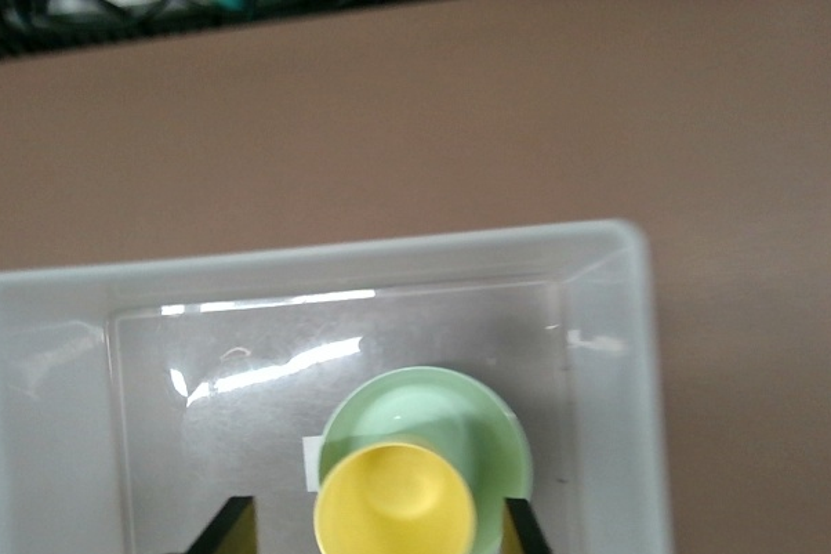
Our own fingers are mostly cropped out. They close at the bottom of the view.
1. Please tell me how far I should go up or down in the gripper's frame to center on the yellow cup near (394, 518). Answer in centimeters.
Down by 5.1 centimeters
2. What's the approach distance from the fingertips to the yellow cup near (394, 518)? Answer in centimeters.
13.3 centimeters
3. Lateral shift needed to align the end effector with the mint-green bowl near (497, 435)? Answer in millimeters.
Right by 63 millimeters
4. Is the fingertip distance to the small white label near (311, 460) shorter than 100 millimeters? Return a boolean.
False
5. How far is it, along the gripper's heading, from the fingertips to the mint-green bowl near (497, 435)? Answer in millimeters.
164 millimeters
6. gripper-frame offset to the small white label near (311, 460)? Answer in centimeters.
Left by 5.5 centimeters, down by 3.3 centimeters, forward by 17.9 centimeters
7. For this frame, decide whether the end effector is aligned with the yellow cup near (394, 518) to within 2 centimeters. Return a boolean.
False
